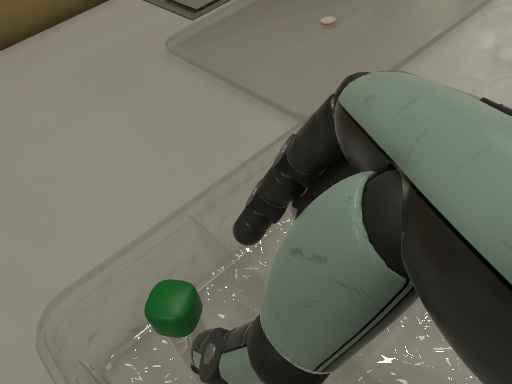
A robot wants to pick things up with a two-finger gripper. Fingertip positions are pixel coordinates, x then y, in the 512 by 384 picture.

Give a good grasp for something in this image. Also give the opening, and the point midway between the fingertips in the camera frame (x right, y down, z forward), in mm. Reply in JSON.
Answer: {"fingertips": [[144, 358], [229, 305]], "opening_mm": 48, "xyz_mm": [-34, 70, 232]}

